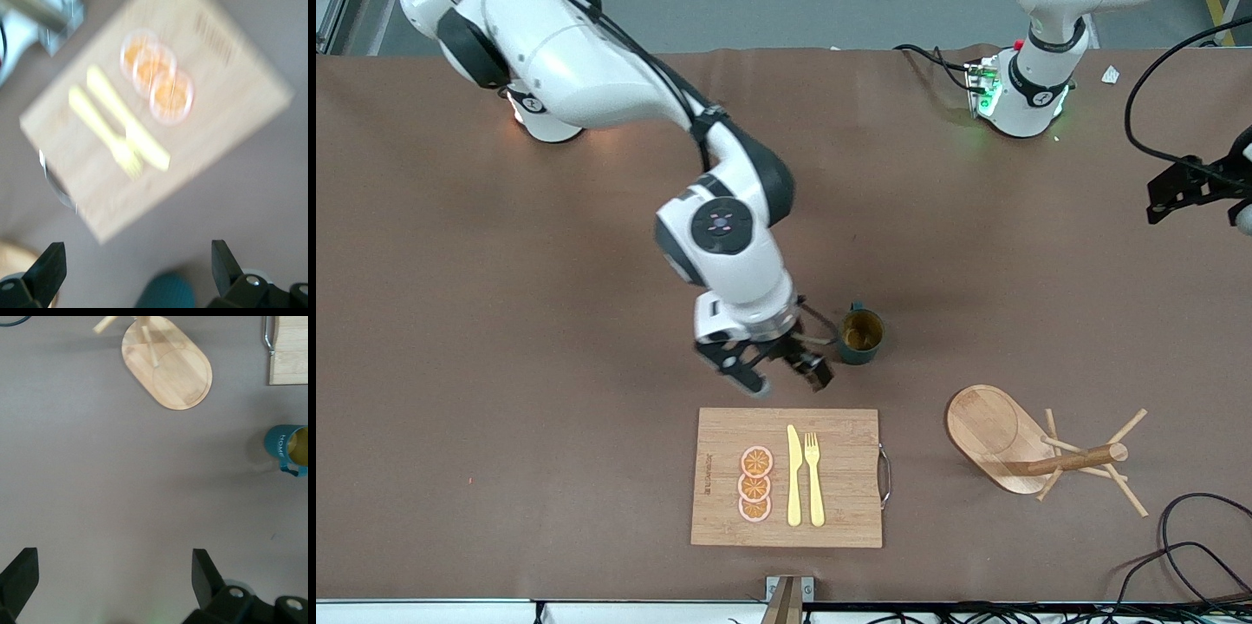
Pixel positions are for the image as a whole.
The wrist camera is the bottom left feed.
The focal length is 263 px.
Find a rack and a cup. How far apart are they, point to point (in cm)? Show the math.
Rack: pixel (173, 364), depth ≈ 56.0 cm
Cup: pixel (298, 447), depth ≈ 57.2 cm
Offset in the image plane ≈ 33.0 cm
Depth offset = 57.2 − 56.0 = 1.2 cm
Straight-line distance = √(offset in the image plane² + depth offset²) = √(33.0² + 1.2²) = 33.0 cm
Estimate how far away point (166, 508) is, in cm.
62.8
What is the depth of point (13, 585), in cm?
12.0
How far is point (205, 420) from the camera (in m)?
0.591
